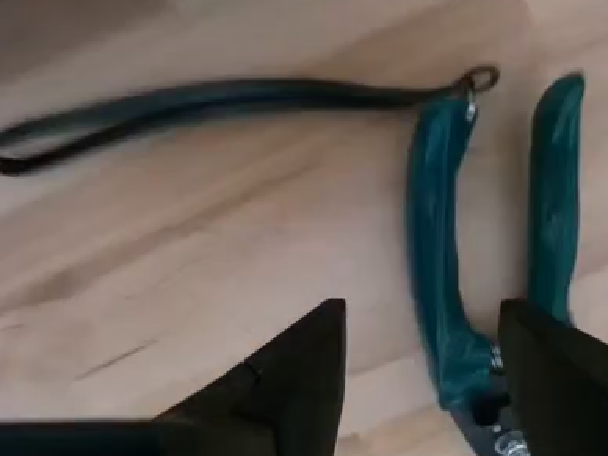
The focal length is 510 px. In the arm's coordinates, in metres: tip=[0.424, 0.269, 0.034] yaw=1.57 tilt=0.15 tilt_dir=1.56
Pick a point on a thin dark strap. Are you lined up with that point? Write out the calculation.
Thin dark strap: at (110, 121)
Spot straight below the gripper: (394, 254)
Gap right in the image ≈ -0.069 m
Gap up in the image ≈ 0.041 m
Image right, in the arm's axes = (cos(yaw), sin(yaw)) = (cos(1.57), sin(1.57)) = (0.001, 1.000)
Image up, in the arm's axes = (-sin(yaw), cos(yaw)) = (-1.000, 0.001)
Move = gap right × image right + gap up × image up = -0.069 × (0.001, 1.000) + 0.041 × (-1.000, 0.001) = (-0.041, -0.069) m
Goal = tip + move = (0.424, 0.269) + (-0.041, -0.069) = (0.383, 0.200) m
Distance to move = √((-0.041)² + (-0.069)²) = 0.080 m
Lined up (within 0.02 m)? 0.080 ≥ 0.02, so no
